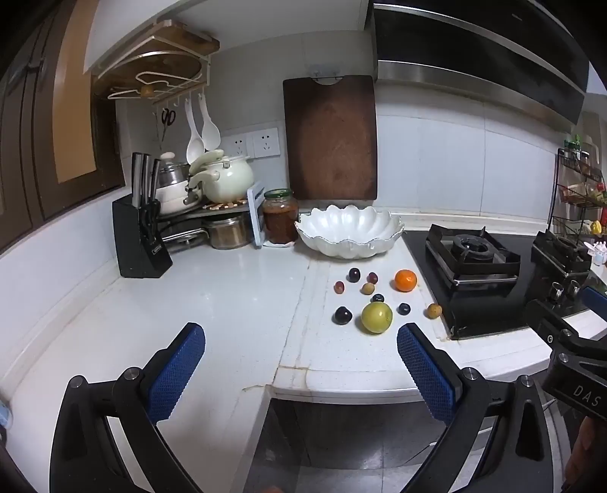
Which of the spot at (x=253, y=385) or the spot at (x=159, y=290) is the shorter distance from the camera?
the spot at (x=253, y=385)
How far away from the viewer does the spot at (x=373, y=267) sit? Roughly is fine.
about 506 mm
If you measured straight from the spot at (x=384, y=164) to the spot at (x=456, y=134) with a ruler, what would you get? Roughly is fine.
about 278 mm
Depth reading at the spot at (x=384, y=164)? Roughly is fine.
about 642 mm
